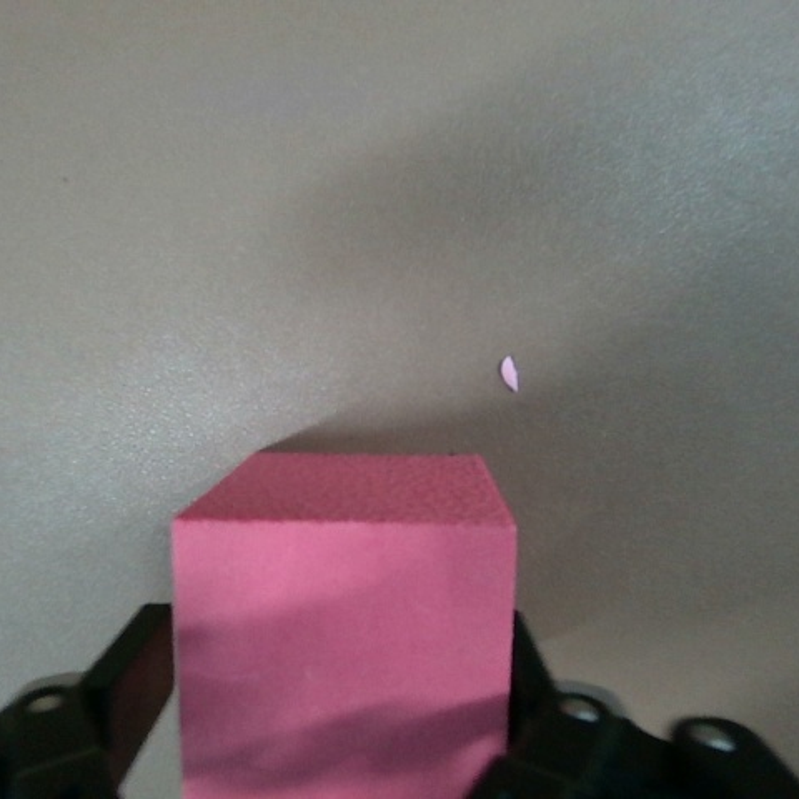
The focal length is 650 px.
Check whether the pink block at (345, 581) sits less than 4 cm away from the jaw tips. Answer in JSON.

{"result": false}

